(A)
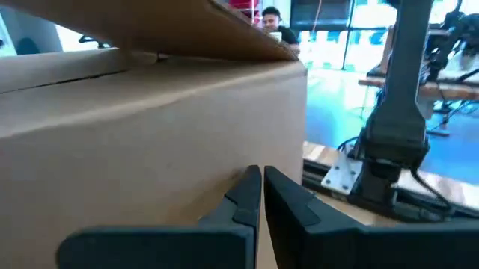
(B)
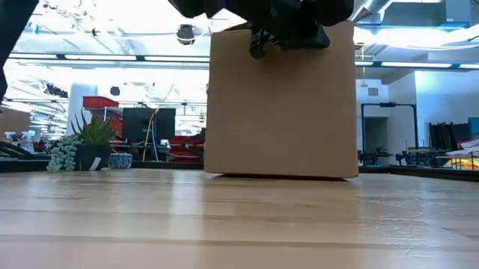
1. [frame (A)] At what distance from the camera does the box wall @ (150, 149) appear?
7.6 centimeters.
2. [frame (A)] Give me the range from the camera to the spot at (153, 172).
7.8 centimeters.
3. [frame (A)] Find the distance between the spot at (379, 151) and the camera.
34.4 centimeters.
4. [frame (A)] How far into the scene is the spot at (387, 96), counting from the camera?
35.2 centimeters.
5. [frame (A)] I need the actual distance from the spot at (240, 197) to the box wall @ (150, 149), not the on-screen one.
3.2 centimeters.
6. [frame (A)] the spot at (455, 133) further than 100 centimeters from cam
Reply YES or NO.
YES.
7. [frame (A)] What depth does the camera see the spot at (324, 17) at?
354.5 centimeters.
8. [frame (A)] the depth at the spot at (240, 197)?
7.4 centimeters.
